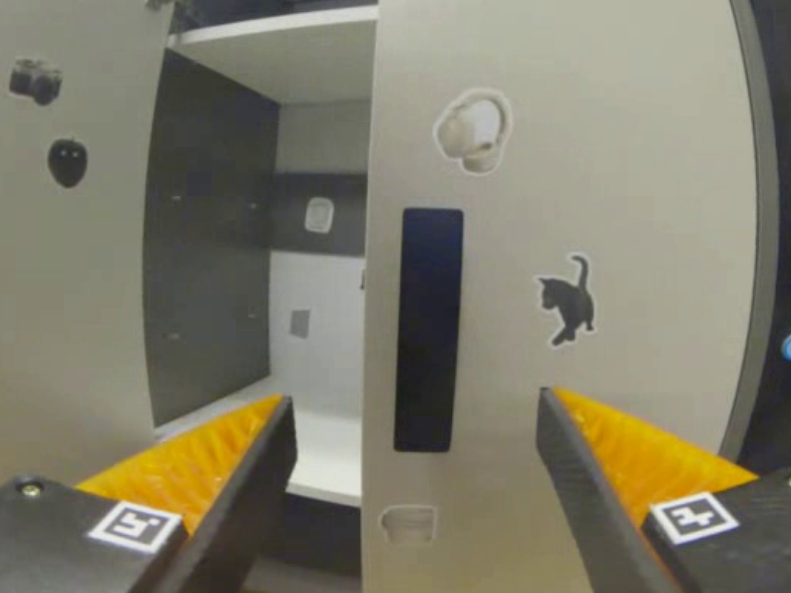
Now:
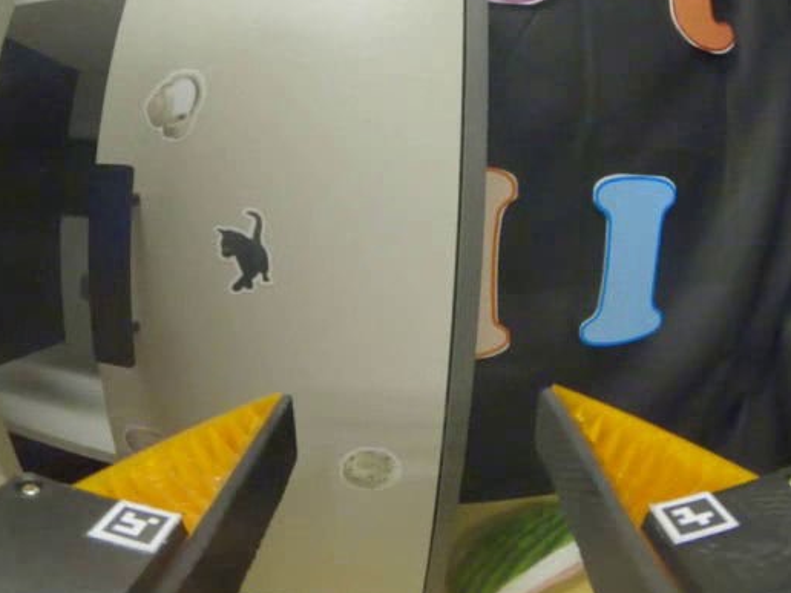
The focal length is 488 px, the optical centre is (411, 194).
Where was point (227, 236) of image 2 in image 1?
[549, 286]
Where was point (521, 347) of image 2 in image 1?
hidden
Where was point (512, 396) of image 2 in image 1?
hidden
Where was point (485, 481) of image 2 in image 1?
hidden
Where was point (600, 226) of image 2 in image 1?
out of view
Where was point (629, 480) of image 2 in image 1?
on the gripper
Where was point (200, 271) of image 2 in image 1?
[508, 313]
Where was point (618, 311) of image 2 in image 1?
out of view
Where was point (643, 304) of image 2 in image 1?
out of view
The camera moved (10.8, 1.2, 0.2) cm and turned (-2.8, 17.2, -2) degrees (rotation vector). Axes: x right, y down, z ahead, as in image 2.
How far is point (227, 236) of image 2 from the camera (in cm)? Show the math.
In image 1: (549, 286)
Lens distortion: too large to triangulate
Estimated depth ≈ 29.8 cm
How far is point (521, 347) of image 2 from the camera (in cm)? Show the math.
In image 1: hidden, so can't triangulate
Estimated depth ≈ 71.1 cm
